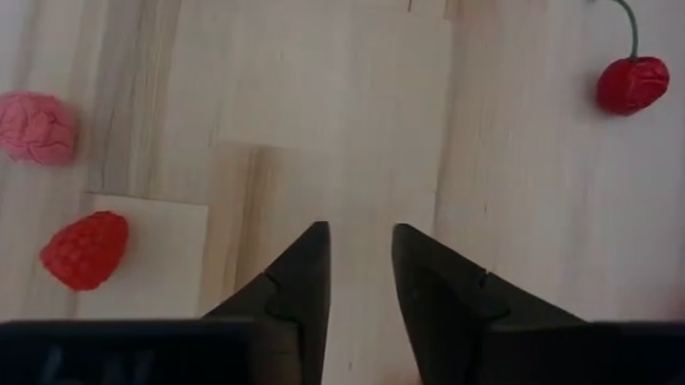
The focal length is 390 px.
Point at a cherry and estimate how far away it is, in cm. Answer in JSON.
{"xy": [632, 81], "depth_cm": 16.7}
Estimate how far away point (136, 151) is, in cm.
14.8
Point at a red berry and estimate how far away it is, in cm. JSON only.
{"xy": [85, 249], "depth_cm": 12.8}
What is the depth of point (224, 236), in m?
0.15
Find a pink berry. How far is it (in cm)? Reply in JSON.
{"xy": [33, 126], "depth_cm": 12.6}
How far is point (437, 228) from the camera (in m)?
0.17
